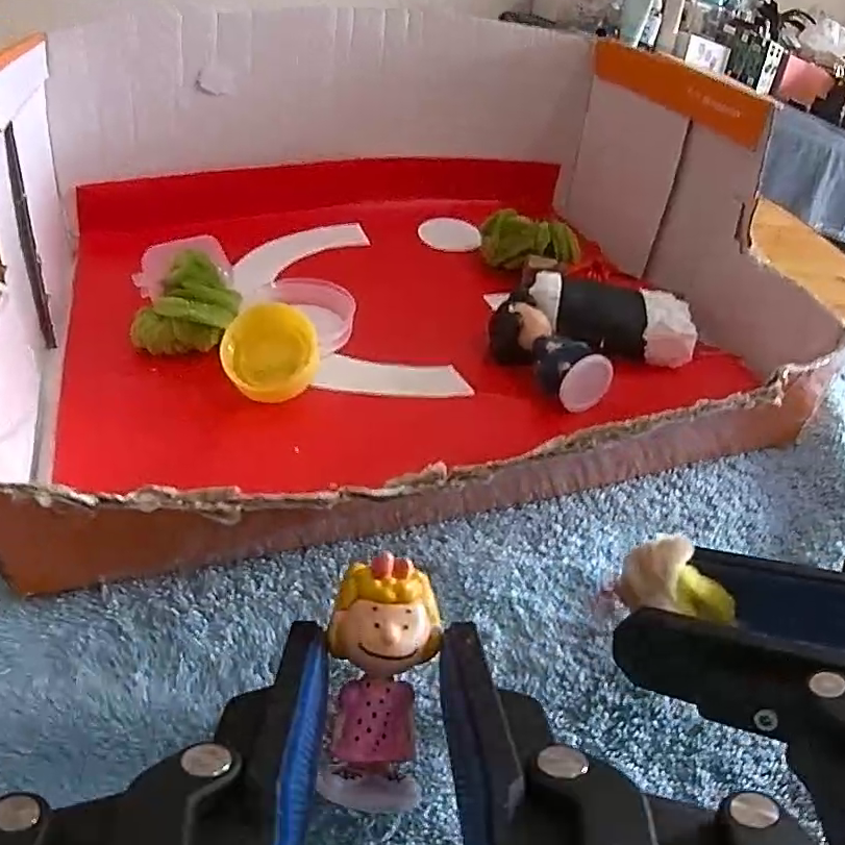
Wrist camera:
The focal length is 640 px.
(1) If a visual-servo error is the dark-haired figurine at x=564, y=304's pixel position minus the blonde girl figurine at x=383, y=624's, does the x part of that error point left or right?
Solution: Right
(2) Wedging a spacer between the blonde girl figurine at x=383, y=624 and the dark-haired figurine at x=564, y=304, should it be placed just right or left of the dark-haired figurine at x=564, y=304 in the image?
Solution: Left
